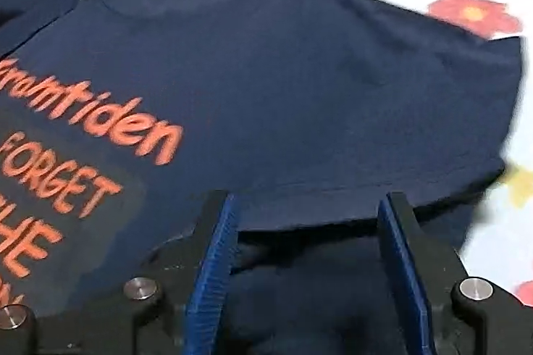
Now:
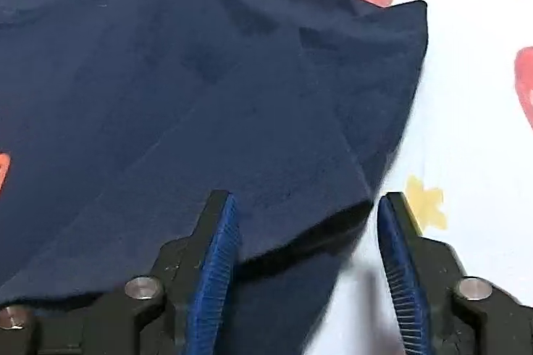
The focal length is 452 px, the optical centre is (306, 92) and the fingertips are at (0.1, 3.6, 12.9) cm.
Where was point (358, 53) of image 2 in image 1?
[477, 72]
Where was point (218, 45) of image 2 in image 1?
[367, 58]
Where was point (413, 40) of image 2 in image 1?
[516, 65]
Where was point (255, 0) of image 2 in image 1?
[391, 26]
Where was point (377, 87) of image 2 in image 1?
[500, 97]
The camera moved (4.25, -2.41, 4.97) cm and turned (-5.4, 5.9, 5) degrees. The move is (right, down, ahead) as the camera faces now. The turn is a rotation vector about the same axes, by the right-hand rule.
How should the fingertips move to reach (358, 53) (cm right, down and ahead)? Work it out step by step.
Same point in image 1: (477, 72)
Lens distortion: too large to triangulate
Depth ≈ 18.1 cm
Right of the camera = (x − centre x) × depth / focal length = (358 − 306) × 18.1 / 452 = 2.1 cm
Down from the camera = (y − centre y) × depth / focal length = (53 − 92) × 18.1 / 452 = -1.6 cm
Offset = (right, down, depth) − fingertips = (2.1, -1.6, 18.1) − (0.1, 3.6, 12.9) = (2.0, -5.2, 5.2) cm
Between the fingers? no
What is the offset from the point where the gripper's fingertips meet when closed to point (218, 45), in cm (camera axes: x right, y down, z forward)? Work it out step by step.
Same point in image 1: (367, 58)
Lens distortion: small
Corrected for the turn = (367, 58) rotated by (5.4, -5.9, -5) degrees = (316, 12)
Parallax in x = 316 − 218 = 98 px
Pixels from centre = 316 − 306 = 10 px
Depth = (focal length × move right − pixels from centre × move ahead) / parallax = (452 × 4.25 − 10 × 4.97) / 98 = (1921 − 49.7) / 98 = 1871.3 / 98 = 19.1 cm
Right of the camera = (x − centre x) × depth / focal length = (218 − 306) × 19.1 / 452 = -3.7 cm
Down from the camera = (y − centre y) × depth / focal length = (45 − 92) × 19.1 / 452 = -2.0 cm
Offset = (right, down, depth) − fingertips = (-3.7, -2.0, 19.1) − (0.1, 3.6, 12.9) = (-3.8, -5.6, 6.2) cm
Between the fingers? no
